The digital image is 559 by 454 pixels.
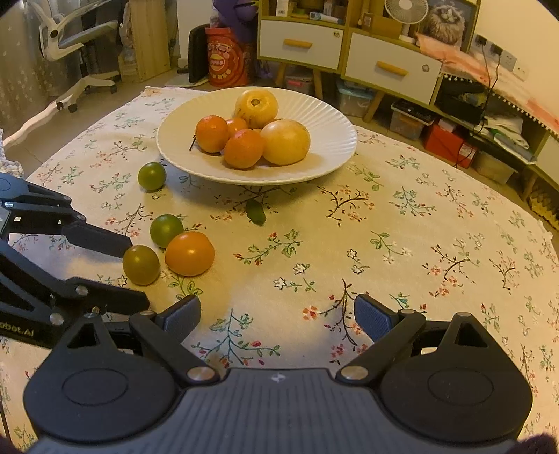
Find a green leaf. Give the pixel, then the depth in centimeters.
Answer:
[255, 211], 22.8 centimeters

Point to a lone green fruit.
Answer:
(151,175)

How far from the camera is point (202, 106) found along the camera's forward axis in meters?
0.284

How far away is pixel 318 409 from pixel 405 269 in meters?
0.179

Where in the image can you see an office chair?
(73, 42)

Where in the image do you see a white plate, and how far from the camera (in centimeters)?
[331,140], 25.9 centimeters

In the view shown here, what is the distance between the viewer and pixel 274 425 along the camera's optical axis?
0.038 m

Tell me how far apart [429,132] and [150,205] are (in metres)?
1.084

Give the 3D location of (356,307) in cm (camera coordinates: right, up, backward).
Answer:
(4.4, -3.8, -13.4)

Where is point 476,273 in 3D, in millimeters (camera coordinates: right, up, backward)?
(190, -34, -192)

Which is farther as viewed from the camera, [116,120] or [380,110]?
[380,110]

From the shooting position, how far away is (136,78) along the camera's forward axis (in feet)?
4.315

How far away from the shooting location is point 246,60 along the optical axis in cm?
110.4

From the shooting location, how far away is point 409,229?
219mm

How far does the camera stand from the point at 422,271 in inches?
7.55

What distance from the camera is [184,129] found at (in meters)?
0.256

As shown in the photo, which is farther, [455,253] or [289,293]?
[455,253]

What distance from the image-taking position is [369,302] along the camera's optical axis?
122 mm

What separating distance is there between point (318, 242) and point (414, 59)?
3.082 feet

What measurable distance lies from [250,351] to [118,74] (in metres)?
2.056

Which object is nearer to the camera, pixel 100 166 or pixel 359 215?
pixel 359 215
